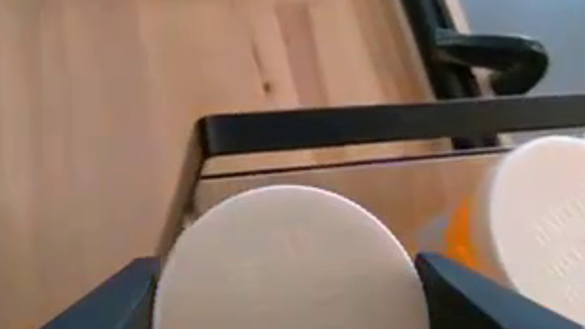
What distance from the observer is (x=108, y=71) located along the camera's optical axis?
34.7 cm

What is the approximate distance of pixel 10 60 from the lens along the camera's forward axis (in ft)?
1.089

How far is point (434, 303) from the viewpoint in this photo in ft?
0.316

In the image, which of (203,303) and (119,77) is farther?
(119,77)

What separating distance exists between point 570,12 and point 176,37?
1.742m

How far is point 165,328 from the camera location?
9.0 centimetres

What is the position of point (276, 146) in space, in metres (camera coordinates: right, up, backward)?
(-0.004, 0.004, -0.154)

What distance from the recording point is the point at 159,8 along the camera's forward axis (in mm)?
376

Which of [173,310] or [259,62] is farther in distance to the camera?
[259,62]

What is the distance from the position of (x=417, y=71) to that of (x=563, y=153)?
0.287 metres

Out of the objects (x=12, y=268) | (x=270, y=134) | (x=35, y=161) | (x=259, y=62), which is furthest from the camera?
(x=259, y=62)

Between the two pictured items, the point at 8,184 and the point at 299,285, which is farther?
the point at 8,184

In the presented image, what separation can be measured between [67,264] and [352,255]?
23.3cm

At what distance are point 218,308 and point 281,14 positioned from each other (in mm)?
331

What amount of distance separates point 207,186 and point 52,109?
0.187m

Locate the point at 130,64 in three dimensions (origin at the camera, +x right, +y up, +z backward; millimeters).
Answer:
(-94, 58, -354)

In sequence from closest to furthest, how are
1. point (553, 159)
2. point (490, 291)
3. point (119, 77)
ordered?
point (490, 291)
point (553, 159)
point (119, 77)

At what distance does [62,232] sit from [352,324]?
24.2 cm

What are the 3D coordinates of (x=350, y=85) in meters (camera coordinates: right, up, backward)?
(0.036, 0.049, -0.394)

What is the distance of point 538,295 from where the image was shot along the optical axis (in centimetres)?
11.9

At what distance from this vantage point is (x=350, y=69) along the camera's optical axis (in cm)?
39.9

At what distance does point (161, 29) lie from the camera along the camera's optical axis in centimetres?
37.0

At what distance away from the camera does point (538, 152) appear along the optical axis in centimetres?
13.4
